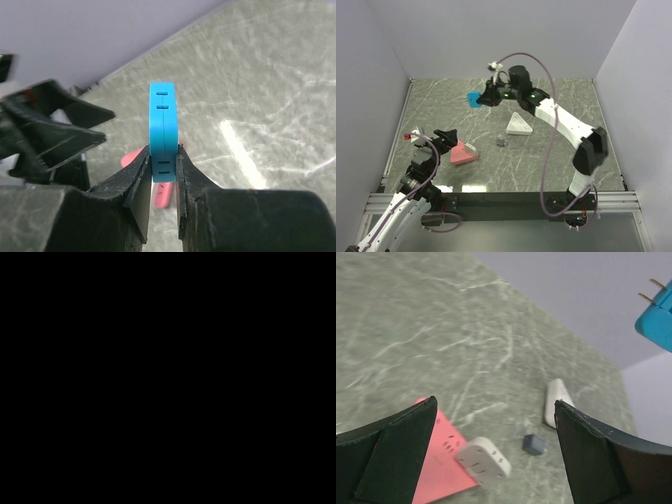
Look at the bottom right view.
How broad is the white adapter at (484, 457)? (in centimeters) 6.5 cm
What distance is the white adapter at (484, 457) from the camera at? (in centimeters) 24.9 cm
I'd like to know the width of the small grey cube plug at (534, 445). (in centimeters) 4.7 cm
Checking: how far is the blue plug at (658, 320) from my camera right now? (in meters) 0.180 m
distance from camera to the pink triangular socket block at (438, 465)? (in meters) 0.252 m
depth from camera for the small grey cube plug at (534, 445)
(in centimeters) 38.0 cm
